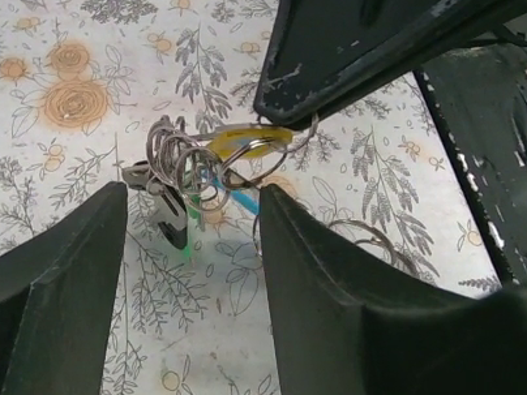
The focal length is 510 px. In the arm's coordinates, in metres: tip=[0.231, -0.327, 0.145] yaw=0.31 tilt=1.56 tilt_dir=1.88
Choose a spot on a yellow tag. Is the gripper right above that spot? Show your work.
Yellow tag: pixel (232, 140)
Spot straight below the gripper: (191, 331)
Offset right in the image ≈ 0.013 m
Offset up in the image ≈ 0.019 m
Image right, in the arm's axes = (cos(yaw), sin(yaw)) = (cos(0.31), sin(0.31)) = (0.952, 0.305)
Image up, in the arm's axes = (-sin(yaw), cos(yaw)) = (-0.305, 0.952)
Move = offset right × image right + offset up × image up = 0.013 × (0.952, 0.305) + 0.019 × (-0.305, 0.952) = (0.007, 0.022) m
Goal = tip + move = (0.231, -0.327) + (0.007, 0.022) = (0.238, -0.305) m
Distance to move = √(0.007² + 0.022²) = 0.023 m
Lined up (within 0.02 m)? 0.023 ≥ 0.02, so no
